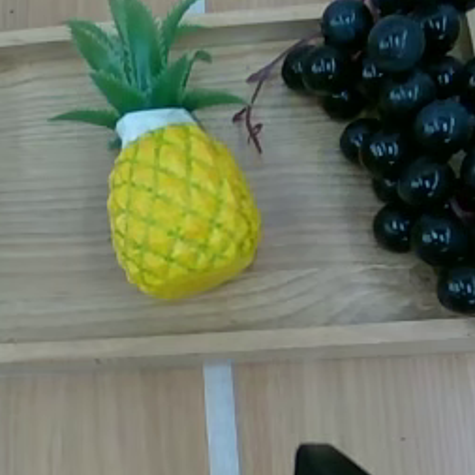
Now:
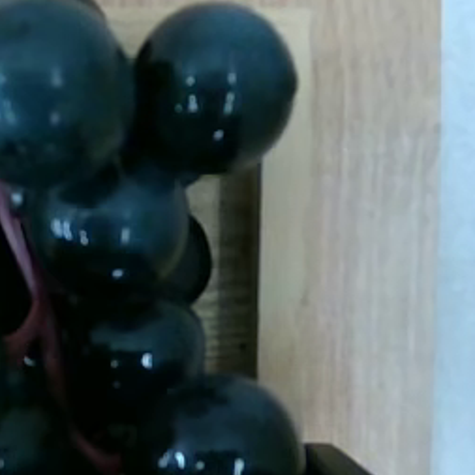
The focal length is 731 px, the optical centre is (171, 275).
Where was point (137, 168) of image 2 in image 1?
[445, 3]
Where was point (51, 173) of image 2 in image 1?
out of view
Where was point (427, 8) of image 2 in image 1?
out of view
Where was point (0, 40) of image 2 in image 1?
out of view
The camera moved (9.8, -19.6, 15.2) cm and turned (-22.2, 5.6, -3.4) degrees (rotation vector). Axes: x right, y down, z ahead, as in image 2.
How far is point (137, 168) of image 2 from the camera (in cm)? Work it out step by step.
In image 1: (445, 3)
Lens distortion: small
Corrected for the turn = (445, 3) rotated by (22.2, -5.6, 3.4) degrees = (453, -356)
Parallax in y = -356 - 168 = -524 px
Pixels from centre = -356 - 275 = -631 px
Depth = (focal length · move down - pixels from centre · move ahead) / parallax = (731 · (-19.6) - (-631) · 15.2) / (-524) = (-14327.6 - (-9591.2)) / (-524) = -4736.4 / (-524) = 9.0 cm
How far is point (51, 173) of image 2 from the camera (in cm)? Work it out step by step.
In image 1: out of view, so can't triangulate
Depth ≈ 7.9 cm
